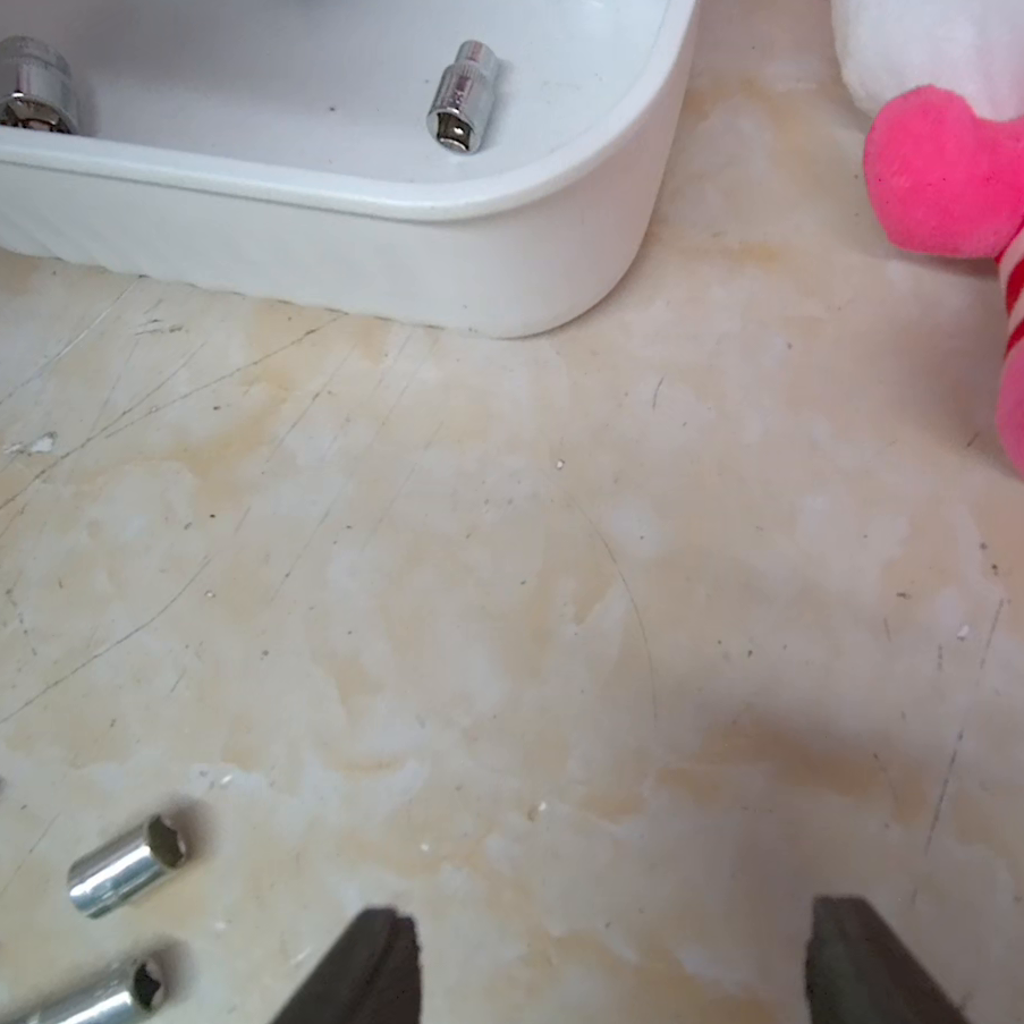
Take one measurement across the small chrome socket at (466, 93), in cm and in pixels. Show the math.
Real size ≈ 3.3 cm
Edge pixels: (449, 148), (483, 43)
Size in pixels = √((483 - 449)² + (148 - 43)²) = 110 px
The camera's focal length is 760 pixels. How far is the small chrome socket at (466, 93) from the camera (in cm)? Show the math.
Depth = focal length × real size / size in pixels = 760 × 3.3 / 110 = 22.8 cm
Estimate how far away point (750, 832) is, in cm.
17.0
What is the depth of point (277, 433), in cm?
21.5
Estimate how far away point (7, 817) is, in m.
0.185
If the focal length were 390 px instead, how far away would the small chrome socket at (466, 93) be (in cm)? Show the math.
Depth = focal length × real size / size in pixels = 390 × 3.3 / 110 = 11.7 cm
